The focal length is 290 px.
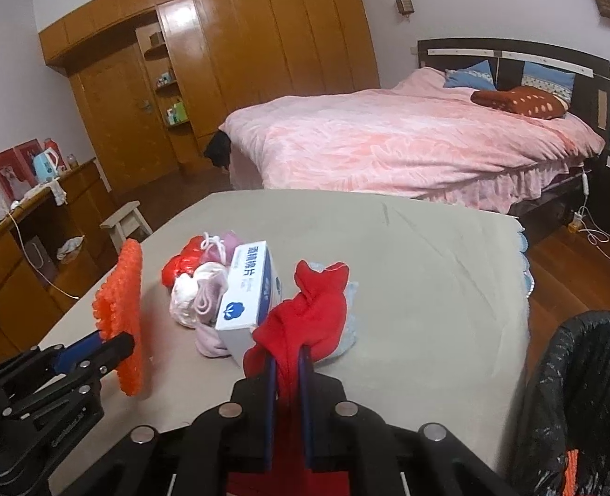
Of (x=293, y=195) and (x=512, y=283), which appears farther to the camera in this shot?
(x=293, y=195)

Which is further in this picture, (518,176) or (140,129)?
(140,129)

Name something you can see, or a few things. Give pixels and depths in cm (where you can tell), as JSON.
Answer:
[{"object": "black-lined bin", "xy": [589, 383]}, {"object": "red glove-like cloth", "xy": [310, 317], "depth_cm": 13.6}, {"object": "net", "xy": [123, 308]}]

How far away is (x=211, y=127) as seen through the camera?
9.292ft

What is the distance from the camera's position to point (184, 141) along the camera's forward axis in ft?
9.770

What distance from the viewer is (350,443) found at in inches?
2.46

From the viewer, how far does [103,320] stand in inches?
6.22

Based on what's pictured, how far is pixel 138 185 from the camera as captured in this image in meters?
3.270

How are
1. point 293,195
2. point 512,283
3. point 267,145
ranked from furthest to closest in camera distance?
point 267,145, point 293,195, point 512,283

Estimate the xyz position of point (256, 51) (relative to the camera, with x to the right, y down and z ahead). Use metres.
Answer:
(-0.480, -2.178, 2.574)

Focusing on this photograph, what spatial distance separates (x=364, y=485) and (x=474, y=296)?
0.238 metres

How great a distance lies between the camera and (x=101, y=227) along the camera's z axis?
1.530 m

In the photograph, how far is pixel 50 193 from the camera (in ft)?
3.444

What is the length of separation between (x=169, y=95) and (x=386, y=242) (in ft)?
10.894

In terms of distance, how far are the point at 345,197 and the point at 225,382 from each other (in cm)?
33.0

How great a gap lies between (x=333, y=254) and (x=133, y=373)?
0.781ft

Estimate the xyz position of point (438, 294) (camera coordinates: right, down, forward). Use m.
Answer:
(0.125, 0.040, 0.244)

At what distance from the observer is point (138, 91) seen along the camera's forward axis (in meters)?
2.714
